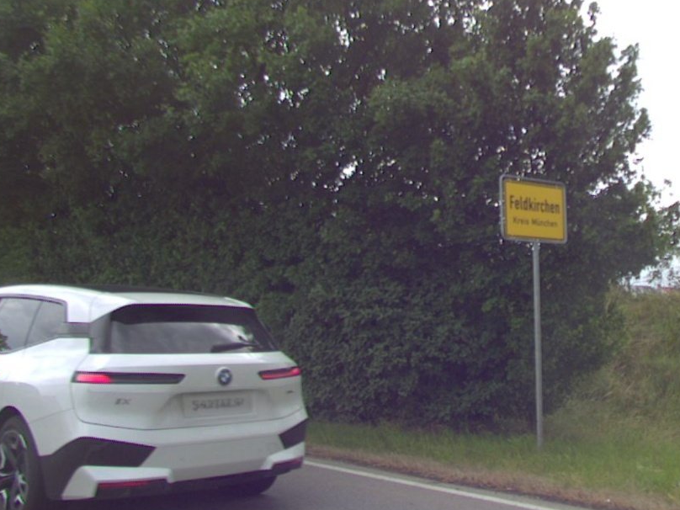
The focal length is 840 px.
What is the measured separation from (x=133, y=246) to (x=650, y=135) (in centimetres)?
879

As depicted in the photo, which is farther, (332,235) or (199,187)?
(199,187)

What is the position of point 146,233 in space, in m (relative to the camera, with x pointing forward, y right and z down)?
(14.37, -3.07, -0.33)

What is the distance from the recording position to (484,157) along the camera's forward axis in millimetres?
10401

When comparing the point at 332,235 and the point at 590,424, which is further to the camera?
the point at 590,424

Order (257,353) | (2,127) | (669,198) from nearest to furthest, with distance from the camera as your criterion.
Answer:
(257,353) < (669,198) < (2,127)

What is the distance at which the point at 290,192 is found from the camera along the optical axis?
39.6 feet

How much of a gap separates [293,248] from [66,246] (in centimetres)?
607

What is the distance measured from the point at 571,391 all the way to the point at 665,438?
1.73 m

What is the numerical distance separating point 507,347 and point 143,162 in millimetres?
5491

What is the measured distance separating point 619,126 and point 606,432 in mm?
4800

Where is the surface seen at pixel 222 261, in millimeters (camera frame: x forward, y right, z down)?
(13057, -1711, 104)

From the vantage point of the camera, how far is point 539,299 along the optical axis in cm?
1023

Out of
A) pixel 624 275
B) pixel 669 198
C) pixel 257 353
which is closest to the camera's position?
pixel 257 353

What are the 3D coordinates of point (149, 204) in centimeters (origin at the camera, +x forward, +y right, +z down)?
(1409, -296, -77)

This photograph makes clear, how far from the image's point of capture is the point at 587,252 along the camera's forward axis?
995cm

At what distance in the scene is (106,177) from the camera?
45.2ft

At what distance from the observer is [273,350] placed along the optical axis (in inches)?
197

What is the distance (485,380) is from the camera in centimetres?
890

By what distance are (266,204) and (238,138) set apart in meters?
0.95

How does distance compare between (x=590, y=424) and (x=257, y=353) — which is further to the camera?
(x=590, y=424)

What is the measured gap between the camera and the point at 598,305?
10.3 metres

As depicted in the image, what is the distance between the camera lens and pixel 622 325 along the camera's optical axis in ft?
34.1
